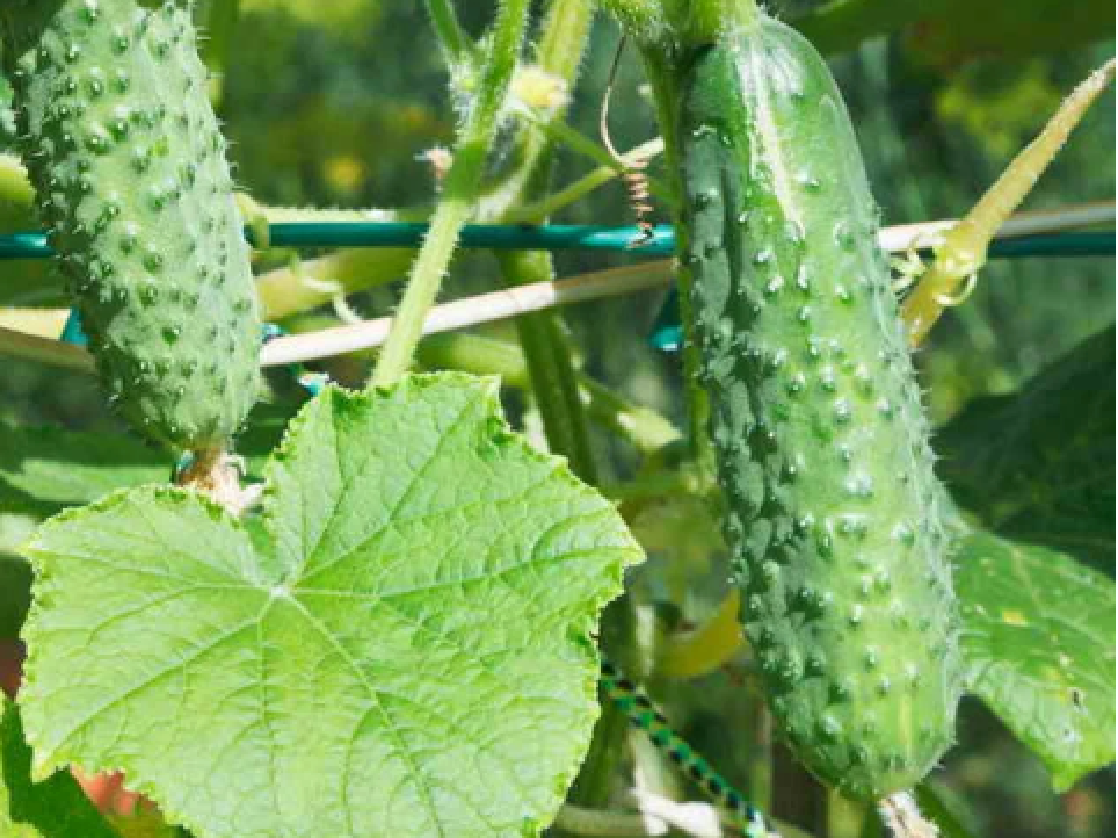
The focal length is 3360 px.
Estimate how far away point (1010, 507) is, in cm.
64.3
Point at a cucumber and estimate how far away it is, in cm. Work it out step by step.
Pixel: (812, 416)
Edges: (750, 5), (882, 792)
Span in the image = √((882 - 750)² + (792 - 5)²) = 798 px
Physical span ≈ 10.7 cm
Depth = focal length · physical span / span in the image = 3360 · 10.7 / 798 = 45.1 cm
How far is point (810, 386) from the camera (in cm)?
44.7
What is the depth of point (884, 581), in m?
0.444
